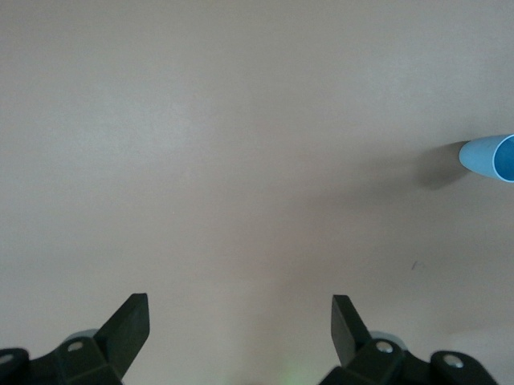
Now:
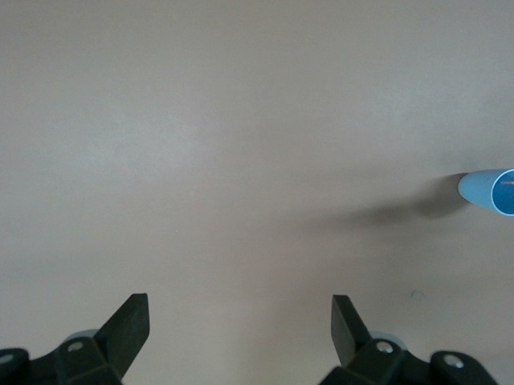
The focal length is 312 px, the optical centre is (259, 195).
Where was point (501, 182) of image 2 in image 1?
[503, 148]
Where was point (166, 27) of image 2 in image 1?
[150, 1]
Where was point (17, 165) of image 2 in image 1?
[8, 153]
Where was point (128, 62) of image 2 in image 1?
[113, 40]
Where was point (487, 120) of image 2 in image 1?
[489, 84]
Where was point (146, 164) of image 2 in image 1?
[138, 145]
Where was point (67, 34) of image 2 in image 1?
[46, 12]
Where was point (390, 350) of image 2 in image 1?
on the gripper
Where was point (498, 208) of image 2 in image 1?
[500, 176]
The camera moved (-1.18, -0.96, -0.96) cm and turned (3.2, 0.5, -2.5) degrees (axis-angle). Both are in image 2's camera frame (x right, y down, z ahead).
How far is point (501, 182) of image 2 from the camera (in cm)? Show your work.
Match in image 1: (503, 148)
Lens distortion: small
Corrected for the turn = (503, 148) rotated by (-3.2, -0.5, 2.5) degrees = (499, 176)
Parallax in y = 176 − 182 = -6 px, too small to triangulate
Depth by eye ≈ 56.7 cm
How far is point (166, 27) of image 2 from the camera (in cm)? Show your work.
Match in image 1: (150, 1)
Lens distortion: small
Corrected for the turn = (150, 1) rotated by (-3.2, -0.5, 2.5) degrees = (158, 19)
Parallax in x = 158 − 166 = -8 px, too small to triangulate
Depth by eye ≈ 56.3 cm
